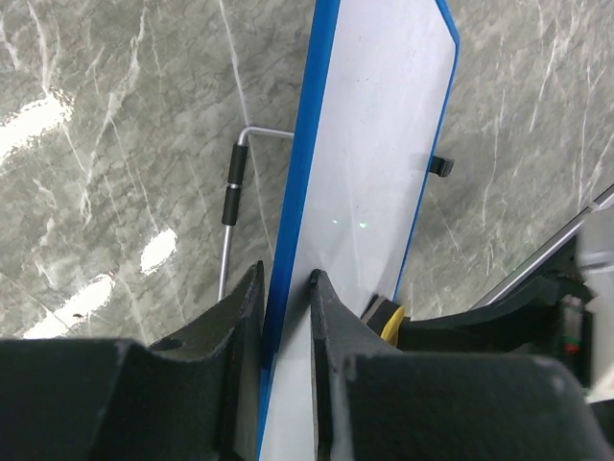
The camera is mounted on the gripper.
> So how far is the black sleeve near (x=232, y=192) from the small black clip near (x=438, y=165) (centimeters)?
That's roughly 16.0 centimeters.
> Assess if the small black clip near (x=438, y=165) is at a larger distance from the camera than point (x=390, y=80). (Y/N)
Y
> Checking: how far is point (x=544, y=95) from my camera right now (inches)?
Approximately 13.8 inches.
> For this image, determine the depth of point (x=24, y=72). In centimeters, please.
Approximately 19.8 centimeters.
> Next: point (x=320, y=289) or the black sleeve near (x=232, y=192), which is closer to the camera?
That would be point (x=320, y=289).
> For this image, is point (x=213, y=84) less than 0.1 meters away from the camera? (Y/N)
N
